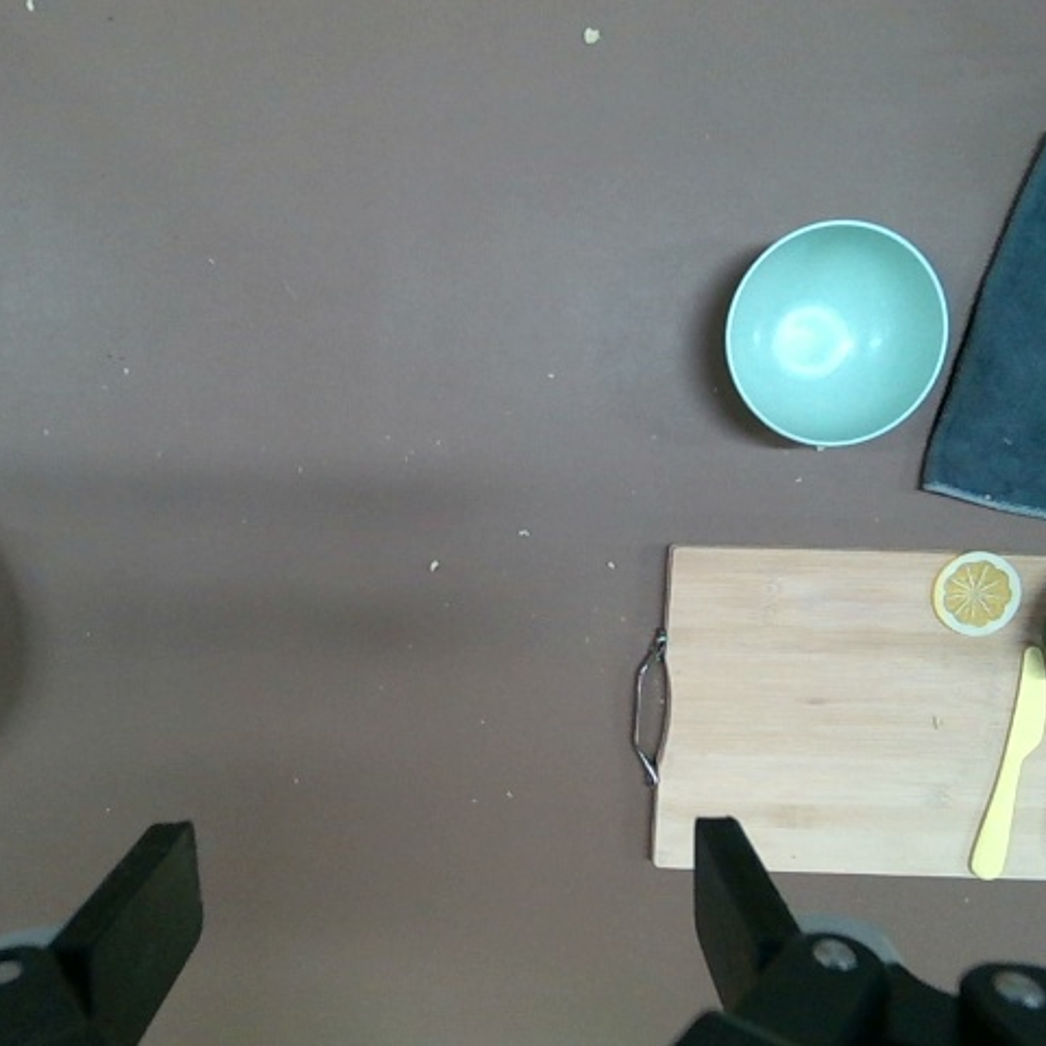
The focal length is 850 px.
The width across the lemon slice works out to 60 mm.
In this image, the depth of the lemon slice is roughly 568 mm.
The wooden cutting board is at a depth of 588 mm.
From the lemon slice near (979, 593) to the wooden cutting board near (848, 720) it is 123 mm.
